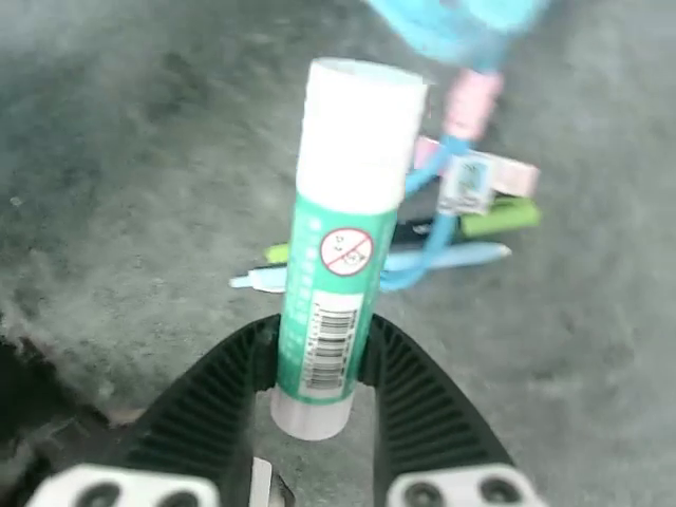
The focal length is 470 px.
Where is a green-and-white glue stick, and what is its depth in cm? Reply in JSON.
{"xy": [364, 108], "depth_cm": 8.4}
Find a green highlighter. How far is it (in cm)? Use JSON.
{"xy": [510, 213], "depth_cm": 24.6}
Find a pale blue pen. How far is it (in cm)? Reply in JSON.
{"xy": [268, 279], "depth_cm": 23.9}
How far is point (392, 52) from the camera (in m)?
0.23
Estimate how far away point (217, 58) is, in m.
0.22
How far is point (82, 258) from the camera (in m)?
0.24
